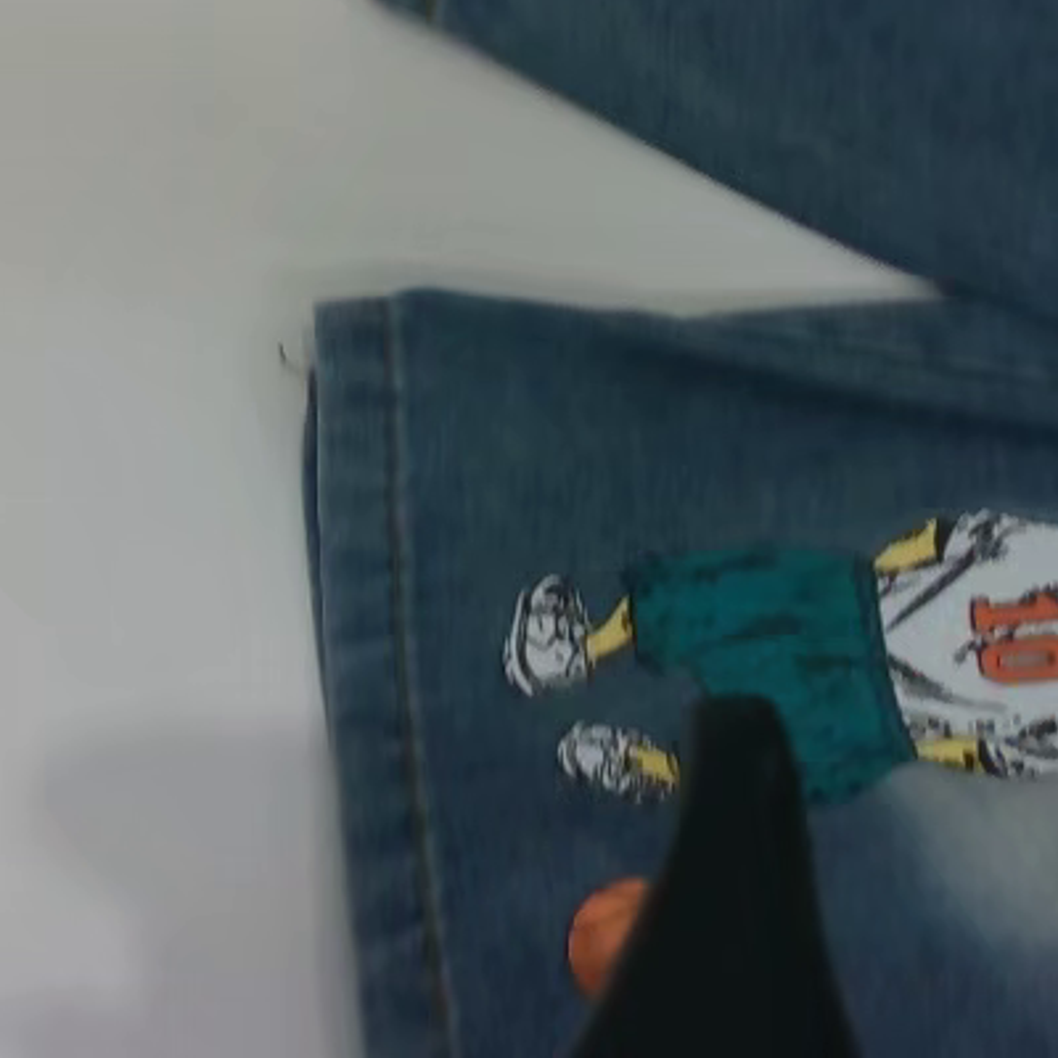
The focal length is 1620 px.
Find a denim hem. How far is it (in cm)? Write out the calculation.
Location: (355, 450)
Edge pixels: (326, 686), (412, 679)
Size in the image = √((412 − 326)² + (686 − 679)²) = 86 px
Physical size ≈ 1.8 cm
Distance = focal length × physical size ÷ size in the image = 1620 × 1.8 ÷ 86 = 33.9 cm
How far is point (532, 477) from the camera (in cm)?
35.2
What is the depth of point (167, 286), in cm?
35.1
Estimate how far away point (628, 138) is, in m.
0.384
